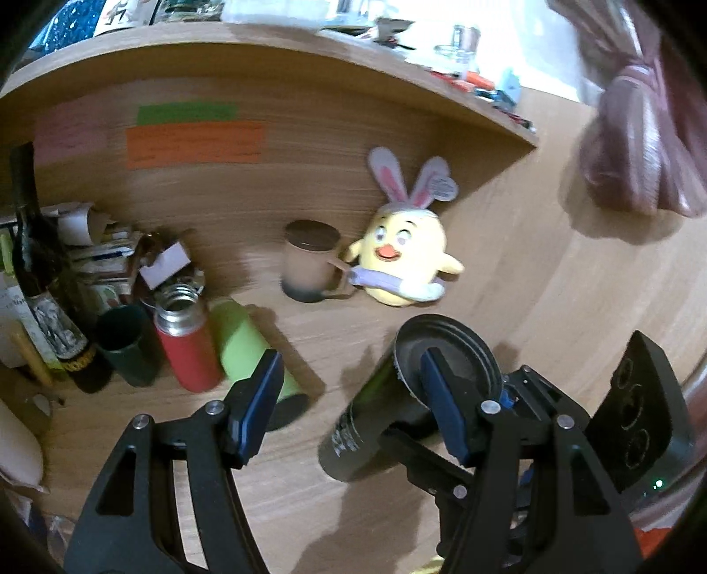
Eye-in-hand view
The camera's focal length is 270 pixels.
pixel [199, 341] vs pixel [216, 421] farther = Pixel [199, 341]
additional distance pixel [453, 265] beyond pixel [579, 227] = 15.3 centimeters
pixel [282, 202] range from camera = 41.6 centimeters
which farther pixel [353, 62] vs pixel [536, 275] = Pixel [536, 275]
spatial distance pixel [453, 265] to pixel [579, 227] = 21.4 centimeters
